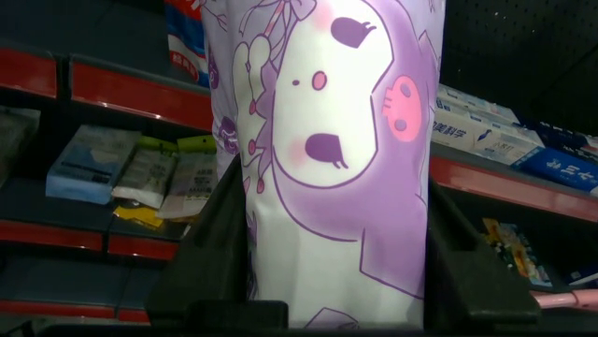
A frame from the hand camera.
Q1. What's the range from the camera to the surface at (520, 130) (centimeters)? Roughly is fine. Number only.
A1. 49

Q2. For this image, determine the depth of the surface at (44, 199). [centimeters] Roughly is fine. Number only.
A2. 65

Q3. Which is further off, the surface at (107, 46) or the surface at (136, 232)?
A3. surface at (136, 232)

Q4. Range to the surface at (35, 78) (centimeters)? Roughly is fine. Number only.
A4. 34

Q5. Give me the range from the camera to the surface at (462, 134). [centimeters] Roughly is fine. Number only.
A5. 47

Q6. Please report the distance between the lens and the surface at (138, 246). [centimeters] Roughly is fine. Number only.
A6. 68

